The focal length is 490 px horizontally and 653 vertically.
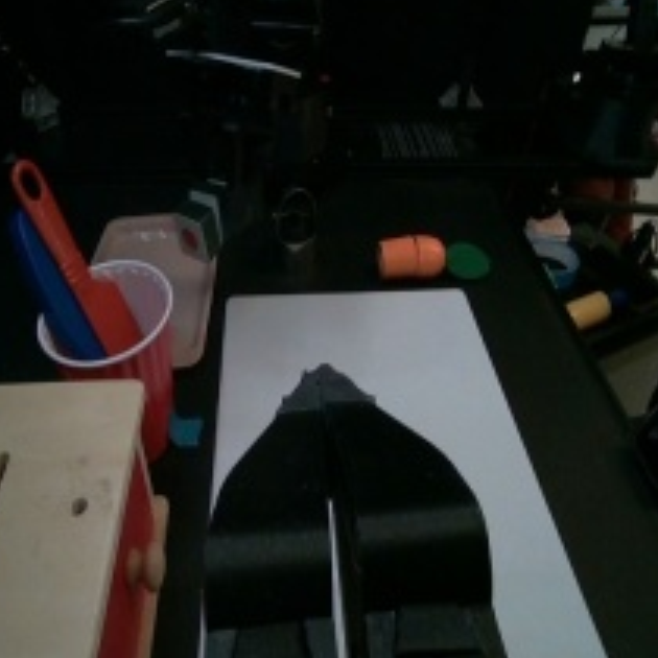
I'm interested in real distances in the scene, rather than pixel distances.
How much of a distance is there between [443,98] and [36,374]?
28.75 inches

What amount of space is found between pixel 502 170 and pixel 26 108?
81.6cm

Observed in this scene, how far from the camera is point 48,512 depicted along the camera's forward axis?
0.24 meters

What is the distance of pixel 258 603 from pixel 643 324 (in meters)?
0.73

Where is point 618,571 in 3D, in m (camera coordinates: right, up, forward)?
(0.208, -0.131, 0.356)

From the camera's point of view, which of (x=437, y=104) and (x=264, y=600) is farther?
(x=437, y=104)

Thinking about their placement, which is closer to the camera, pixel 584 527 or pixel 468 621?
pixel 468 621

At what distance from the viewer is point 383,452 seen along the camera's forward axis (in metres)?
0.10

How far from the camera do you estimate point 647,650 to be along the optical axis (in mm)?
323

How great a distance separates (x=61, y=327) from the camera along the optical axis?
13.77 inches

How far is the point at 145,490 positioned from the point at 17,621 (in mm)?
113

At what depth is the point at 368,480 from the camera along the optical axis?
0.09 m

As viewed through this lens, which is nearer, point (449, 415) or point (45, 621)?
point (45, 621)

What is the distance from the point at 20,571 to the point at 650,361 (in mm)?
731

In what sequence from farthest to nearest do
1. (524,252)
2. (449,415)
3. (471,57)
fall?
(471,57) → (524,252) → (449,415)

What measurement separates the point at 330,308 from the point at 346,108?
435 mm

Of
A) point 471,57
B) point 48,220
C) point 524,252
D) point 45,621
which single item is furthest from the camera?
point 471,57

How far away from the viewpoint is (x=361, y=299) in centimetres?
55.1

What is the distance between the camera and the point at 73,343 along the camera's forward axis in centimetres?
35.1

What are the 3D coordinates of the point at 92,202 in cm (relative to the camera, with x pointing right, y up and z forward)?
(-34.4, 13.8, 68.3)

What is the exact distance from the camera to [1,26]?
2.468 ft

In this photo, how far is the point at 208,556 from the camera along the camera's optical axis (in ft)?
0.26

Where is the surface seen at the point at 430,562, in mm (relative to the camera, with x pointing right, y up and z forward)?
(15, -26, 73)
